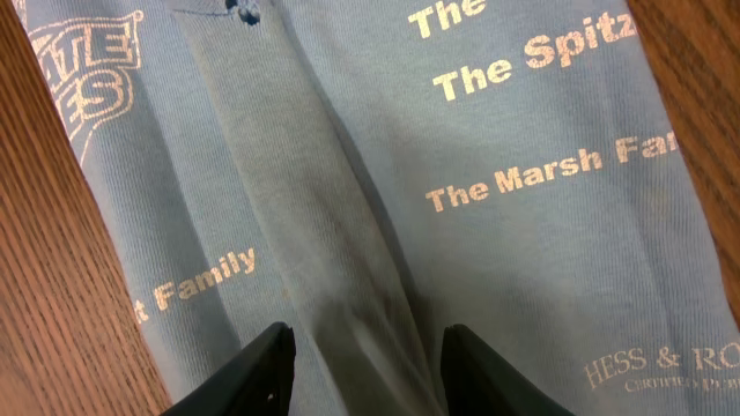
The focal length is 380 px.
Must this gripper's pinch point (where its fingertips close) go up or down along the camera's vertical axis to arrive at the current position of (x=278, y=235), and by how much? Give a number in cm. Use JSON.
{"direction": "up", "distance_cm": 2.6}

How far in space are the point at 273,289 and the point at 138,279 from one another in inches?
1.60

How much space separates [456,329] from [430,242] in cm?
3.6

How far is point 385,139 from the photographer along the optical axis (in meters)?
0.117

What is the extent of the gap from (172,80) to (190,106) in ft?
0.034

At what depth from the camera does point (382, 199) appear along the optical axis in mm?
117

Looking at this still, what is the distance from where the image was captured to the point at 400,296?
114 mm

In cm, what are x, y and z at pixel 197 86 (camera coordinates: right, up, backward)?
(-5.2, 3.7, -11.4)

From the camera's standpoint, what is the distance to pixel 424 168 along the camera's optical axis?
0.116 m

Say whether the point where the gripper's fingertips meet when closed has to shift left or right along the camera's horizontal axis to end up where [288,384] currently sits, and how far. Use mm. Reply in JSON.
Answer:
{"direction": "left", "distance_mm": 20}

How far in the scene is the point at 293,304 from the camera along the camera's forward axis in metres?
0.114

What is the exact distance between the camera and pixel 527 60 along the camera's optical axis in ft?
0.344

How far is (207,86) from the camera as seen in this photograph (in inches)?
4.47

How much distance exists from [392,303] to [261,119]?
6.7cm

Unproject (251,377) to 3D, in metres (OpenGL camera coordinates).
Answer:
(-0.020, -0.030, -0.065)

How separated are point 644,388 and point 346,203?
110mm

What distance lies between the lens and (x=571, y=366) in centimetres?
11.8

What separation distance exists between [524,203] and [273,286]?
0.263 ft

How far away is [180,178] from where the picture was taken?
0.387 ft

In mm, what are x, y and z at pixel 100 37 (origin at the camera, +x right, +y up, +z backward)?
(-85, 54, -118)

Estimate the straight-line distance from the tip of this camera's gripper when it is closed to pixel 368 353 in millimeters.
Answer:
16

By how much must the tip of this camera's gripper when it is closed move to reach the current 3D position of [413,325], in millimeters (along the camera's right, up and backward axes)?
(14, -1, -19)
